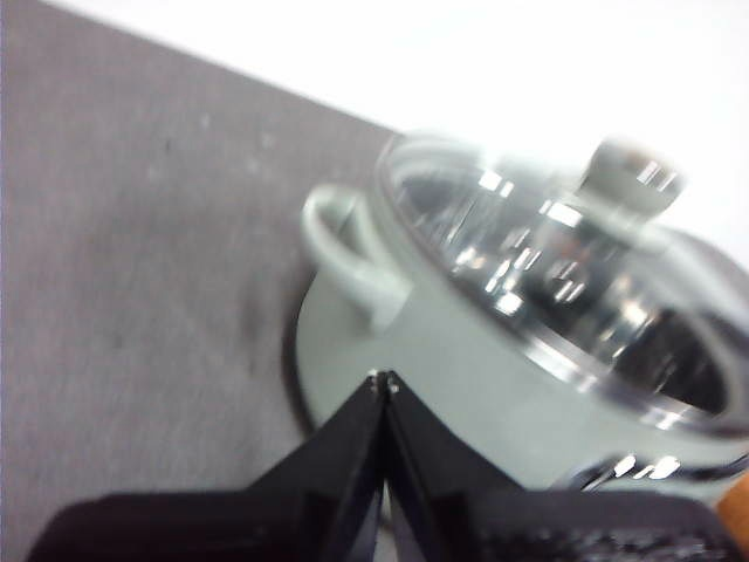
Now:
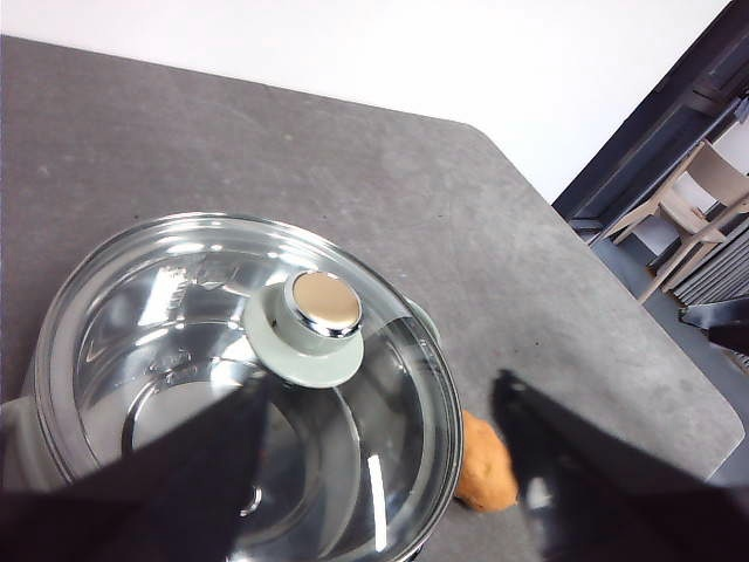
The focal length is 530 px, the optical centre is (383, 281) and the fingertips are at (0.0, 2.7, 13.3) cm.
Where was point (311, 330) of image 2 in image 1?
[633, 176]
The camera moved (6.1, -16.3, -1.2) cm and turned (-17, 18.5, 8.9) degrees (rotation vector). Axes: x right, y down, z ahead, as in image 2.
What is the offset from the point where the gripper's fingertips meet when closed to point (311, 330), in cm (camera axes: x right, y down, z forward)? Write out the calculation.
In image 1: (633, 176)
Lens distortion: small
With the camera's turn undone = (633, 176) rotated by (17, -18.5, -8.9) degrees = (430, -12)
Parallax in y = -12 − 330 = -342 px
Pixels from centre = -12 − 281 = -293 px
Depth = (focal length × move down − pixels from centre × move ahead) / parallax = (530 × (-16.3) − (-293) × (-1.2)) / (-342) = (-8639 − 351.6) / (-342) = -8990.6 / (-342) = 26.3 cm
Right of the camera = (x − centre x) × depth / focal length = (311 − 383) × 26.3 / 530 = -3.6 cm
Down from the camera = (y − centre y) × depth / focal length = (330 − 281) × 26.3 / 530 = 2.4 cm
Offset = (right, down, depth) − fingertips = (-3.6, 2.4, 26.3) − (0.0, 2.7, 13.3) = (-3.6, -0.3, 13.0) cm
Between the fingers? no
